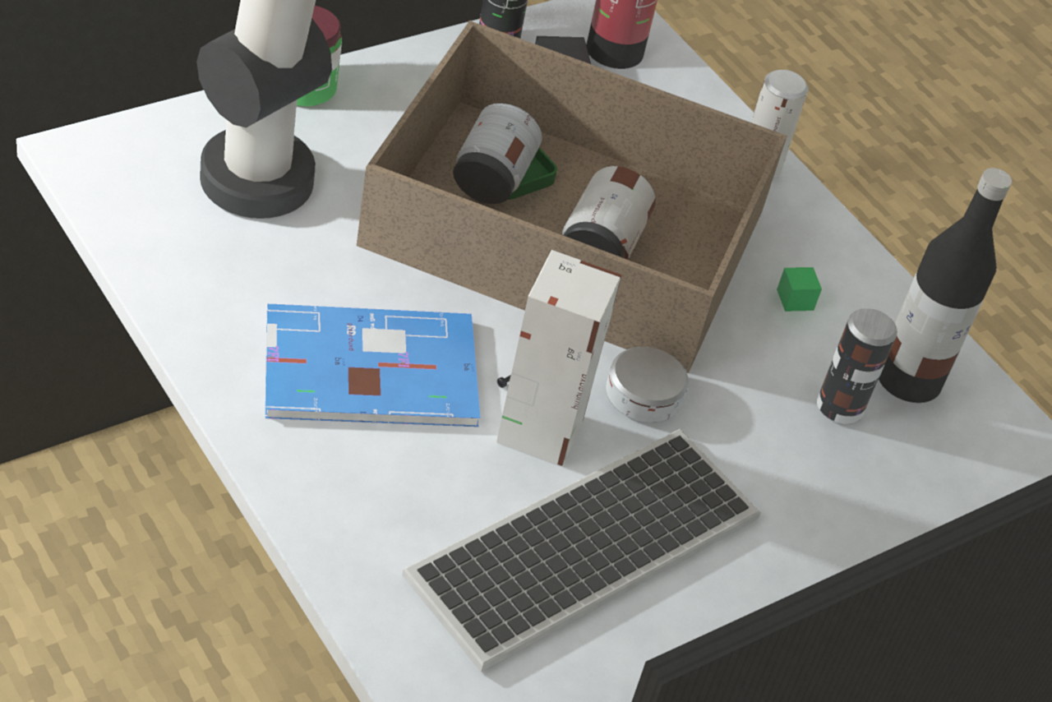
the spot at pixel (194, 80)–the jar at (496, 153) distance:
0.64 metres
the cube at (799, 288) to the keyboard at (579, 548) dist:
0.46 metres
the cube at (799, 288) depth from viewpoint:
2.19 metres
depth to the jar at (496, 153):
2.18 metres
the keyboard at (579, 548) distance to camera:
1.91 metres
the spot at pixel (194, 80) z-depth:
2.64 metres
real distance the spot at pixel (306, 438) to the spot at pixel (696, 661):
0.78 metres
